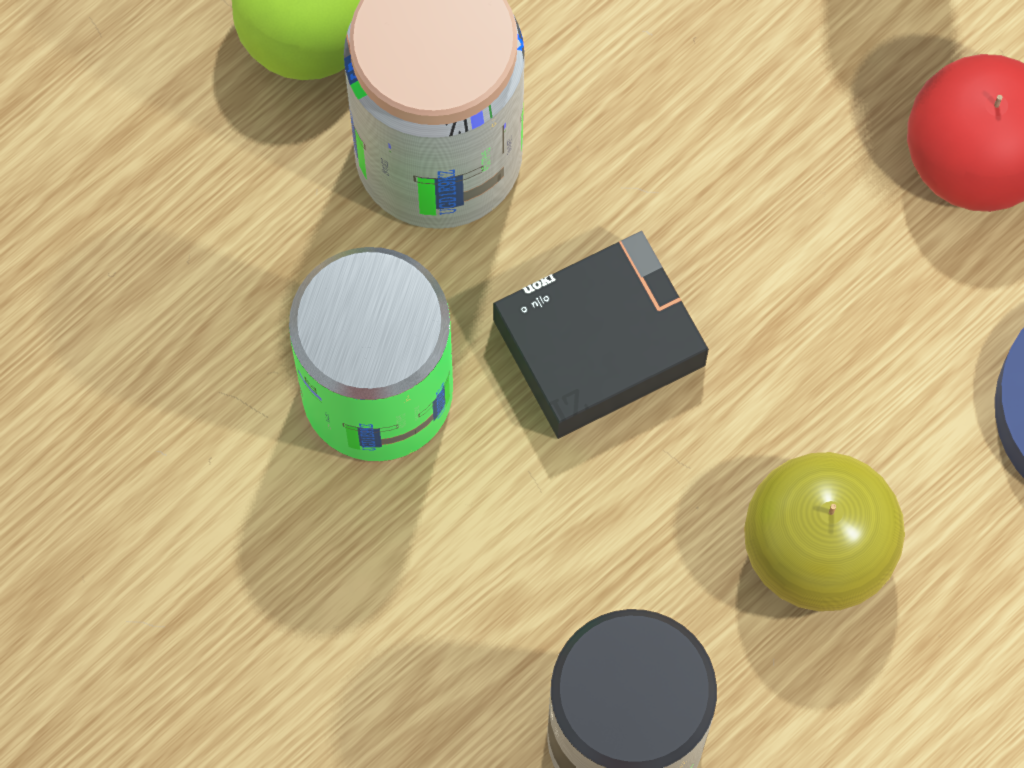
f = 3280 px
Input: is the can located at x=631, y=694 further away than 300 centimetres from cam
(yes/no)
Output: no
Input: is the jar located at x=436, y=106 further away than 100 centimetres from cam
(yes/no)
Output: yes
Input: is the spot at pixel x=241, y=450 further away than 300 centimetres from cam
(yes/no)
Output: no
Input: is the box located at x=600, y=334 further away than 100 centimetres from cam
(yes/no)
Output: yes
